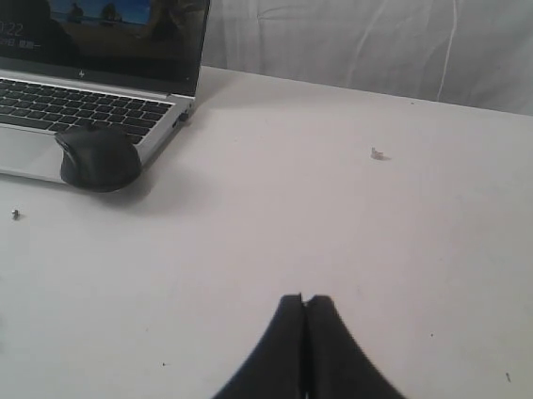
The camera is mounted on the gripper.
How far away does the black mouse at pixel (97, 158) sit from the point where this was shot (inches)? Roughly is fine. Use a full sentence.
The black mouse at pixel (97, 158) appears at a camera distance of 17in.
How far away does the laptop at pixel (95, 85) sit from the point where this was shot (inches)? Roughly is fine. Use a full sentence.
The laptop at pixel (95, 85) appears at a camera distance of 24in.
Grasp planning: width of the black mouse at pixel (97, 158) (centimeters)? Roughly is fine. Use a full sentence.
For the black mouse at pixel (97, 158), the width is 7cm.
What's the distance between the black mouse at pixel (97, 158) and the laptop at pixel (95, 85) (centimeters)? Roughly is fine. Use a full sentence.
A string stretched from the black mouse at pixel (97, 158) to the laptop at pixel (95, 85) would measure 23cm.
